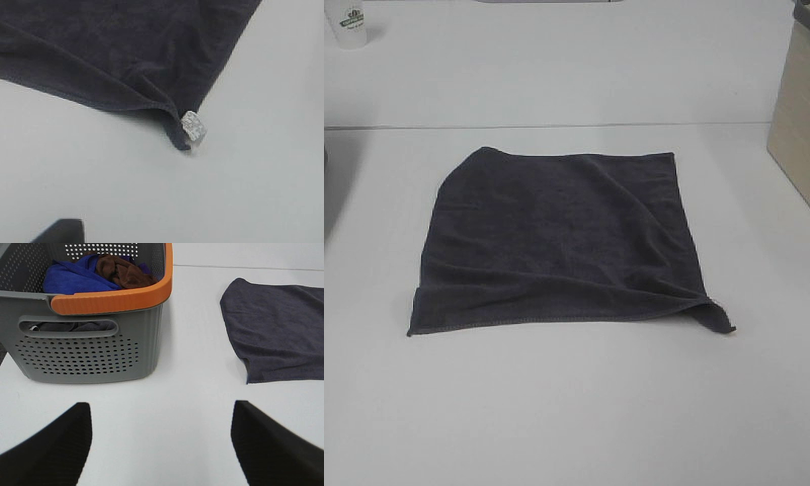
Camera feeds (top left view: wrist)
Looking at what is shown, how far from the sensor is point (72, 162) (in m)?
0.448

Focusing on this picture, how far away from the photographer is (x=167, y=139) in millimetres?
461

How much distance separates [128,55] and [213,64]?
0.089m

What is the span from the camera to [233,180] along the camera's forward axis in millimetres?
430

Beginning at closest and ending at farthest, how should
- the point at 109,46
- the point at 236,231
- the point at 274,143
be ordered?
1. the point at 236,231
2. the point at 274,143
3. the point at 109,46

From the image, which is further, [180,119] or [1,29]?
[1,29]

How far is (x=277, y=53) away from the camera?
53.3 cm

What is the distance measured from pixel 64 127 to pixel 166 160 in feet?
0.333

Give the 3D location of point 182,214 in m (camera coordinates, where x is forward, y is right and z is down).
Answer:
(0.411, 0.017, 0.076)

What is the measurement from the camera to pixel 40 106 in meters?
0.494

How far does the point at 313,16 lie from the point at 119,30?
22.2 centimetres

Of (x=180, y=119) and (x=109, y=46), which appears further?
(x=109, y=46)

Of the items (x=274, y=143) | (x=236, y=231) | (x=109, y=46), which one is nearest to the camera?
(x=236, y=231)

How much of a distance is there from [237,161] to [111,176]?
0.363 ft

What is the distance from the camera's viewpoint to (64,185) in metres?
0.434

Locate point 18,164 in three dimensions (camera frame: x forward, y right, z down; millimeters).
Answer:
(449, -122, 37)

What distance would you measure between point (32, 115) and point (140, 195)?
137 millimetres

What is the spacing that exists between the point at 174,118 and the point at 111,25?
17.5 centimetres

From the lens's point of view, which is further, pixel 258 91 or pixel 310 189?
pixel 258 91

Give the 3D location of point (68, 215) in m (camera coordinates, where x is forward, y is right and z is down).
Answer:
(0.415, -0.074, 0.075)

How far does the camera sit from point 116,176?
438 millimetres

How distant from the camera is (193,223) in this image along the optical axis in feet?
1.328

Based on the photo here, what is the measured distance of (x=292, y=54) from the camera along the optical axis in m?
0.531
